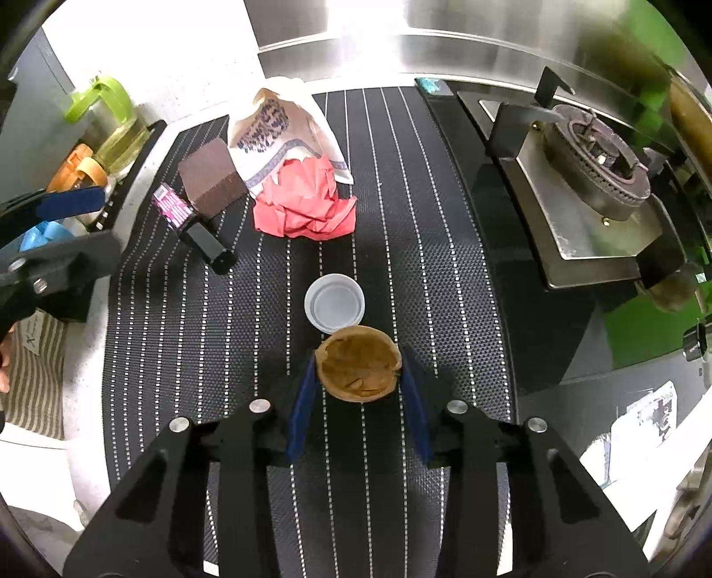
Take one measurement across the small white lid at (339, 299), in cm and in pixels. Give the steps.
True size ≈ 3.2 cm
Endpoints: (306, 312), (362, 292)
Apparent size = √((362 - 306)² + (312 - 292)²) = 59 px
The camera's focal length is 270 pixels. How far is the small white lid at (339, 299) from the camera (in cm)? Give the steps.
Distance from the camera = focal length × true size / apparent size = 270 × 3.2 / 59 = 14.6 cm
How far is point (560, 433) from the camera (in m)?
0.110
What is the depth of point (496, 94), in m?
0.222
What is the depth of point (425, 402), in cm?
7.9
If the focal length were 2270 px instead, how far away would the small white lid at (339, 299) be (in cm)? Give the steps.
Distance from the camera = focal length × true size / apparent size = 2270 × 3.2 / 59 = 123.1 cm
